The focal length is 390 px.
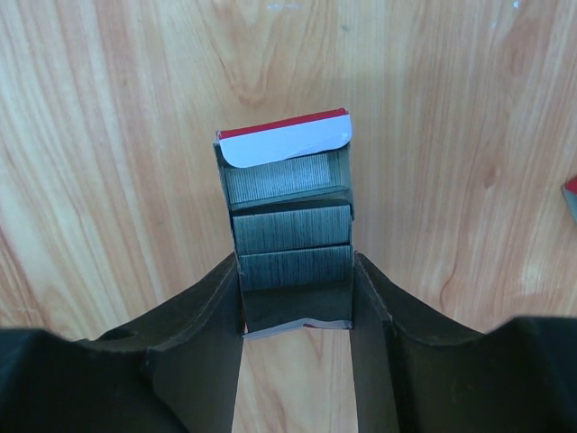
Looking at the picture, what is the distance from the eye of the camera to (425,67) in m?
0.134

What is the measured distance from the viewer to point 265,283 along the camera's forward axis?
12.1 cm

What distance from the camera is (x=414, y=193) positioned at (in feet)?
0.517

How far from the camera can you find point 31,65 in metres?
0.120

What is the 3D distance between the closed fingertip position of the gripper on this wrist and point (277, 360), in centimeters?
7.0

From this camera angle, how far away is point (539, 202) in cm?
16.7

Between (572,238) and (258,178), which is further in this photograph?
(572,238)

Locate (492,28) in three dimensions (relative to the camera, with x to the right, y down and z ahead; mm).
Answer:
(71, -65, 131)

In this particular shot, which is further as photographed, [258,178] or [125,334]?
[258,178]

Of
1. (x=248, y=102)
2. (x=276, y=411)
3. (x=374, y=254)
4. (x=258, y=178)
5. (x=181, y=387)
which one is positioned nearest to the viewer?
(x=181, y=387)

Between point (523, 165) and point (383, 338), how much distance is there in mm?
121

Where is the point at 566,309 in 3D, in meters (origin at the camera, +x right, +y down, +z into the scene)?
(0.148, 0.050, 0.201)

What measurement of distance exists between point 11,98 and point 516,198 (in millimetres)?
194

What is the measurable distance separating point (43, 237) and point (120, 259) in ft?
0.093

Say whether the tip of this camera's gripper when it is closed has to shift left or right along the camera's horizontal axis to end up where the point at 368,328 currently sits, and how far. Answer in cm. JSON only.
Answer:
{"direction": "right", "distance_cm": 2.3}

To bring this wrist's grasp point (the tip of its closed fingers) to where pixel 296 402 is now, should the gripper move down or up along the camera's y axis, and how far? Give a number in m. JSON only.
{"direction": "down", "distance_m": 0.084}

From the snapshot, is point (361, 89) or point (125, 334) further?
point (361, 89)

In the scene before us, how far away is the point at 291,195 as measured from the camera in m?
0.115

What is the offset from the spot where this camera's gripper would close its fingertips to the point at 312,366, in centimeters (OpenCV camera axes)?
(1.6, 6.0, 4.8)

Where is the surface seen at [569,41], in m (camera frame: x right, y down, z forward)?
(0.101, -0.063, 0.136)

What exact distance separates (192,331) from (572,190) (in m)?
0.164

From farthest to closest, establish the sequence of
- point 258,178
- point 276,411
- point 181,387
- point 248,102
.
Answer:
1. point 276,411
2. point 248,102
3. point 258,178
4. point 181,387

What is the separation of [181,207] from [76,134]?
0.043 meters

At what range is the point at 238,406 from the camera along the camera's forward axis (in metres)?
0.205

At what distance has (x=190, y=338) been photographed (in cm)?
7.2

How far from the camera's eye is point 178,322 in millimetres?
81

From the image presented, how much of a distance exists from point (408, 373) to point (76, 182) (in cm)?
12.9
